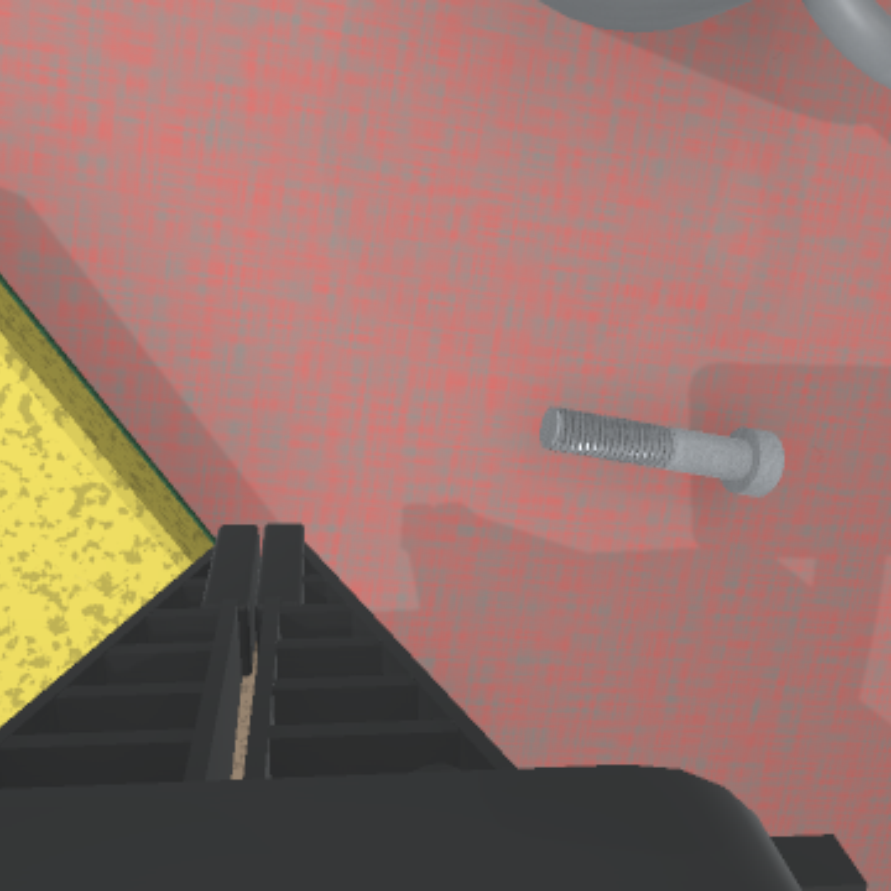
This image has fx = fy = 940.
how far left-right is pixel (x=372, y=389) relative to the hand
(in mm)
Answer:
Right 20 mm.
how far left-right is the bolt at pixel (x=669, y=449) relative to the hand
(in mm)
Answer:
Right 86 mm.
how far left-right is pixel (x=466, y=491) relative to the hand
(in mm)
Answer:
Right 42 mm.
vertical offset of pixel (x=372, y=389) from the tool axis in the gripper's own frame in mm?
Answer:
Up 3 mm.
